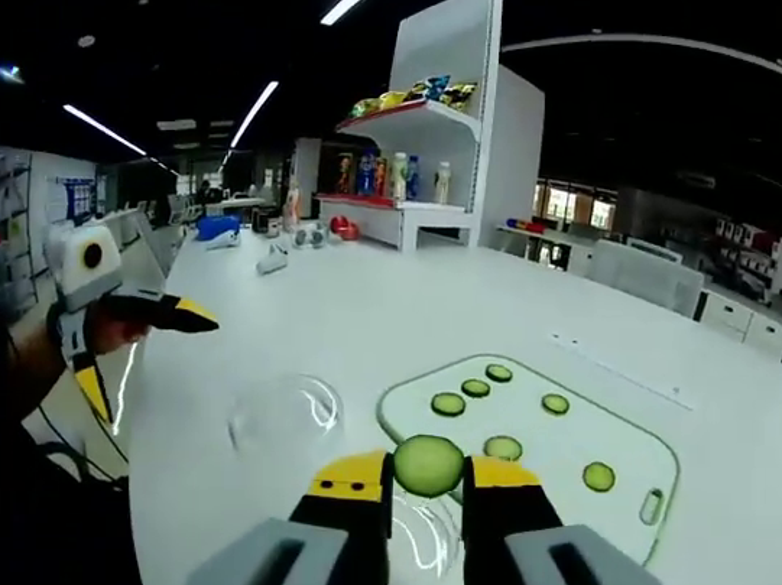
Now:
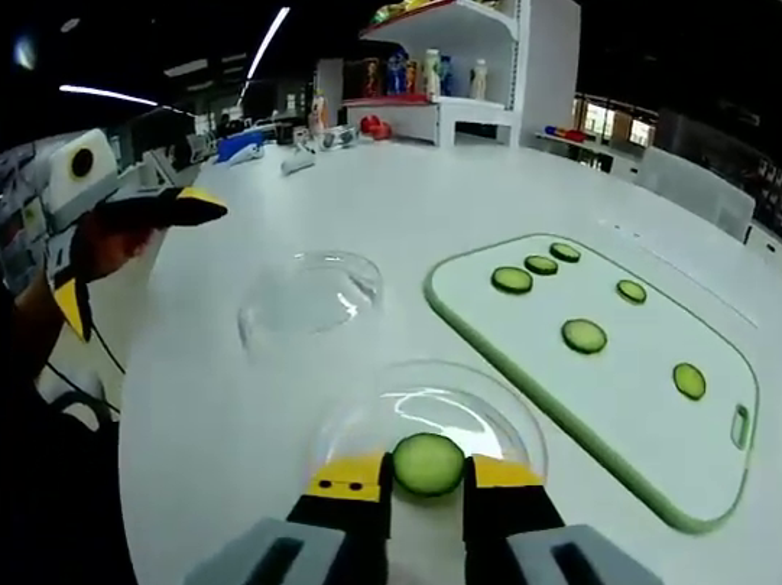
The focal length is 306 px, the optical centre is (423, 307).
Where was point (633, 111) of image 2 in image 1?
[594, 192]
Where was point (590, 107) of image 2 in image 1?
[552, 192]
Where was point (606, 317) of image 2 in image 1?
[525, 431]
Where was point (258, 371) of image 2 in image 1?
[247, 470]
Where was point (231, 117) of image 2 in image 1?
[211, 185]
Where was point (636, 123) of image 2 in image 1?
[597, 203]
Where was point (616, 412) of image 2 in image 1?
hidden
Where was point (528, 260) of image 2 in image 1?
[464, 384]
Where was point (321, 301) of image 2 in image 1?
[294, 418]
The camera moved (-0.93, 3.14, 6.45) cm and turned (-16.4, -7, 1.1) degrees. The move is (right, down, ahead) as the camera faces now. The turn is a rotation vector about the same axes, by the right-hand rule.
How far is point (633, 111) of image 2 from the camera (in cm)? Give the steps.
Same point in image 1: (594, 192)
Lens distortion: too large to triangulate
Depth ≈ 351.7 cm
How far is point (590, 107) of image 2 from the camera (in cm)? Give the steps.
Same point in image 1: (552, 192)
Lens distortion: too large to triangulate
Depth ≈ 403.3 cm
